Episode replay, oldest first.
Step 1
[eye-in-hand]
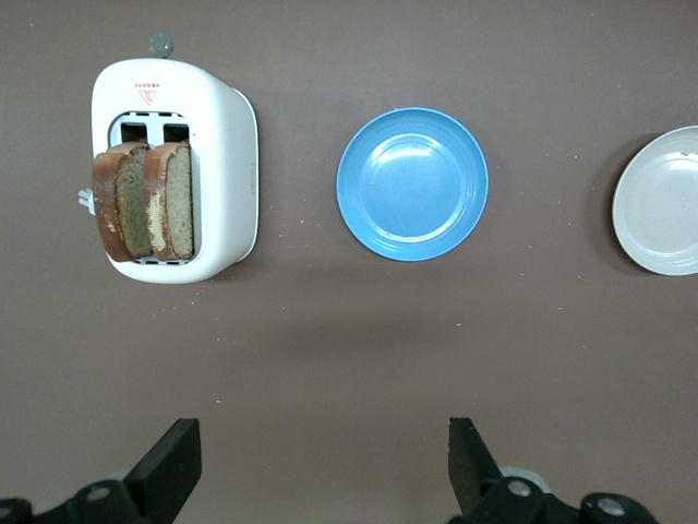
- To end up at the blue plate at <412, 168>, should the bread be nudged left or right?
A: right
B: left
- A
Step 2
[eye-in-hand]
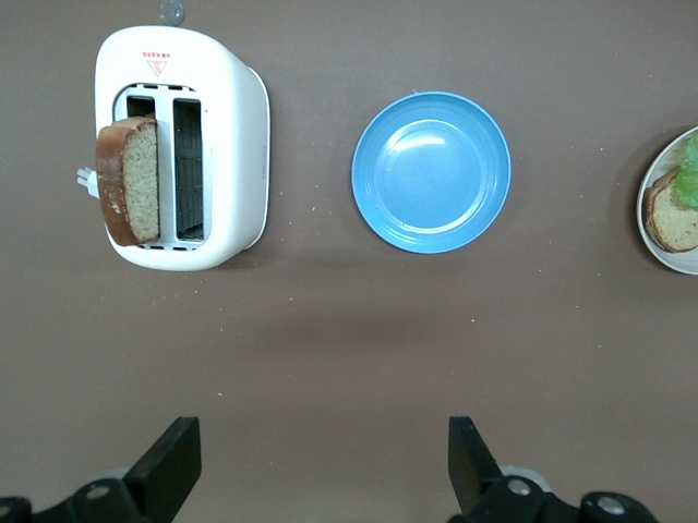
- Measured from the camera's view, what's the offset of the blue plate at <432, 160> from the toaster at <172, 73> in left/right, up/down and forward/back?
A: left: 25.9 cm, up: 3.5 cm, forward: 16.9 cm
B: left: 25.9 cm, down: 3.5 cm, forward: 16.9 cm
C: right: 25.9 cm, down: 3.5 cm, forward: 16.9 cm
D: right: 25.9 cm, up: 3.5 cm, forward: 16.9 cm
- C
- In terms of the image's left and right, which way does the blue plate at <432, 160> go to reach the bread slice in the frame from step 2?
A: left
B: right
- A
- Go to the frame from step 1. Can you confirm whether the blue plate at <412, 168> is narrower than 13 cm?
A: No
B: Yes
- A
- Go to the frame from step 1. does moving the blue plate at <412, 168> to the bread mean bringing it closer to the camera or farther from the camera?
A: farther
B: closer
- B
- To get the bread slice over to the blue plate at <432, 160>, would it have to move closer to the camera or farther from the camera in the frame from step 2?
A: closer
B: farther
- B
